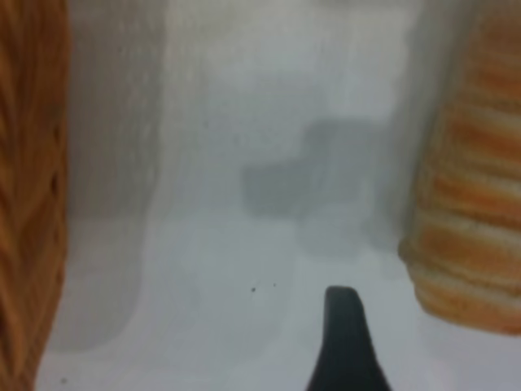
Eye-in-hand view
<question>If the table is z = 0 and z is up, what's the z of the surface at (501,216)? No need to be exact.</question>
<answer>39 mm.</answer>
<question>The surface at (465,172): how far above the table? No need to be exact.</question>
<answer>34 mm.</answer>
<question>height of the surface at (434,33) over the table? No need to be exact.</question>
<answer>0 mm.</answer>
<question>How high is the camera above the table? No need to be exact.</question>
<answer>188 mm.</answer>
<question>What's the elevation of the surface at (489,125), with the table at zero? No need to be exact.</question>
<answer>35 mm.</answer>
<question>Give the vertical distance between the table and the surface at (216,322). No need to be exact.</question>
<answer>0 mm.</answer>
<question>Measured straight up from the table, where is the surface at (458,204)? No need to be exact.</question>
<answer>35 mm.</answer>
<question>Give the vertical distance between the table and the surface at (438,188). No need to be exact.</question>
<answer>30 mm.</answer>
